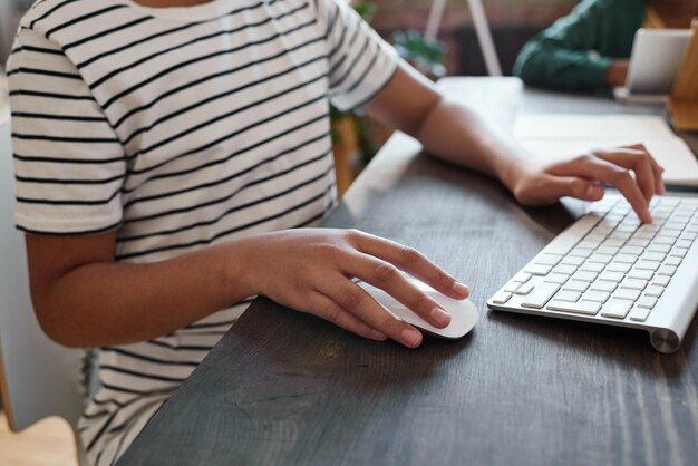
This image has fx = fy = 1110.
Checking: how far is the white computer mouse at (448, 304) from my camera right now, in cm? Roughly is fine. Looks like 85 centimeters.
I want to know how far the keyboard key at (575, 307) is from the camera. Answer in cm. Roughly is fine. Somewhere near 83 centimeters.
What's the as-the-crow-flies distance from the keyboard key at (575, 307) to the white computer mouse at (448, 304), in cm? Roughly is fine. approx 10 centimeters
